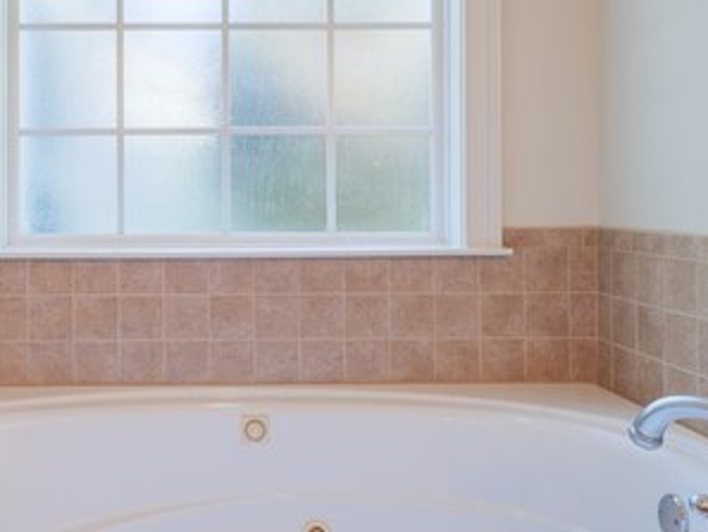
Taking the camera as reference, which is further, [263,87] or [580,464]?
[263,87]

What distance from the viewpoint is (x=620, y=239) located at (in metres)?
1.94

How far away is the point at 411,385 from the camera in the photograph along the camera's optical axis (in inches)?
76.8

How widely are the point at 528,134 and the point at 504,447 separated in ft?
2.57

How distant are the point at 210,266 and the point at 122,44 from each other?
67 centimetres

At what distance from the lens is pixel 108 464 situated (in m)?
1.65

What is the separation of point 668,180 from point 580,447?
597 millimetres

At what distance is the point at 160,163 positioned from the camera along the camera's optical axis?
199cm

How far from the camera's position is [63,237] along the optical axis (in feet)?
6.35

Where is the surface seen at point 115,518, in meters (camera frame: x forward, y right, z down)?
(1.62, -0.52, 0.55)

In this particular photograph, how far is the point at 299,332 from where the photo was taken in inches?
74.9

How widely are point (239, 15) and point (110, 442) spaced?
1160mm

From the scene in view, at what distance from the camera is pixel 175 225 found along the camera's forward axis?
200cm

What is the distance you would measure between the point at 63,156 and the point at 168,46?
0.42 m

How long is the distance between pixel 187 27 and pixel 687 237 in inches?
51.0

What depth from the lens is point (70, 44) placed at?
75.4 inches

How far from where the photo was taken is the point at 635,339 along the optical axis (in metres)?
1.89

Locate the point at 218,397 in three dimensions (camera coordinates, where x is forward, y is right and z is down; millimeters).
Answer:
(1754, -324, 304)

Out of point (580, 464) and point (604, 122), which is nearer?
point (580, 464)

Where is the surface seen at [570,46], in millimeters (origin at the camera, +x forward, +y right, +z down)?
(2016, 541, -569)
